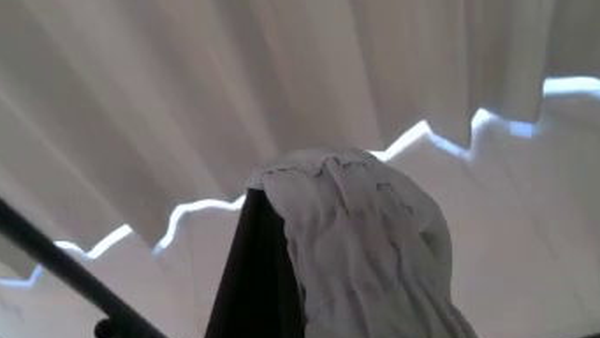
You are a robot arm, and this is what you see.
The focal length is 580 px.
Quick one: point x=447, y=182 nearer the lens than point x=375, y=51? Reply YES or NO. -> NO
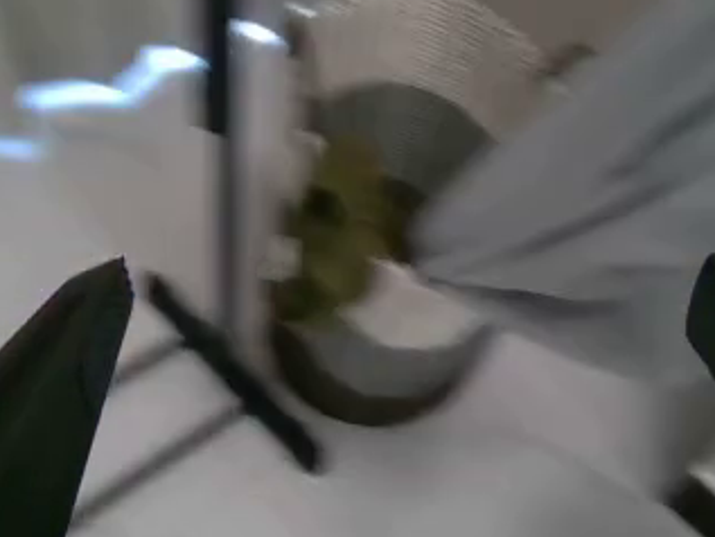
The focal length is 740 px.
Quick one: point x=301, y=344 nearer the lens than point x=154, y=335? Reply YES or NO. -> YES
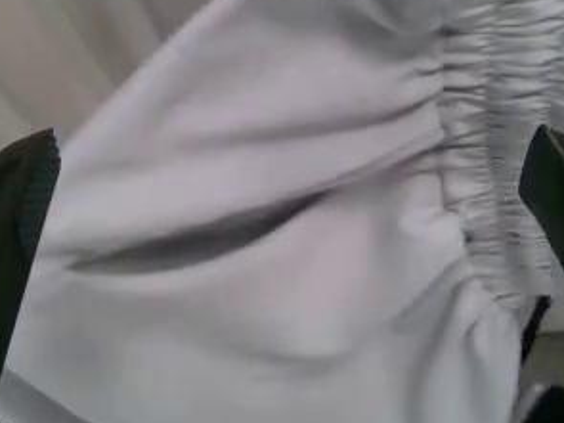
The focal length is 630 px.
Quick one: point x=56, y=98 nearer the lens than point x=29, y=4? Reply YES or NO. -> NO
